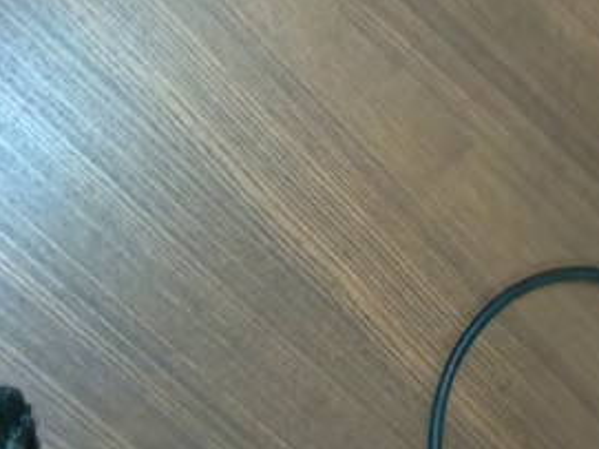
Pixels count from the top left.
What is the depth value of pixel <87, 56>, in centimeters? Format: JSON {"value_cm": 30.5}
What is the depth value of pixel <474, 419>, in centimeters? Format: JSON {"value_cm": 31.2}
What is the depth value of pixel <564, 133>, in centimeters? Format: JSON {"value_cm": 34.8}
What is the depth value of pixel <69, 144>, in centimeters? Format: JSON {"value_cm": 29.7}
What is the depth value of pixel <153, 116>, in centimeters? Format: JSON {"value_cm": 30.6}
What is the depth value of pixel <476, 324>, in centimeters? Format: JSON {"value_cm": 31.8}
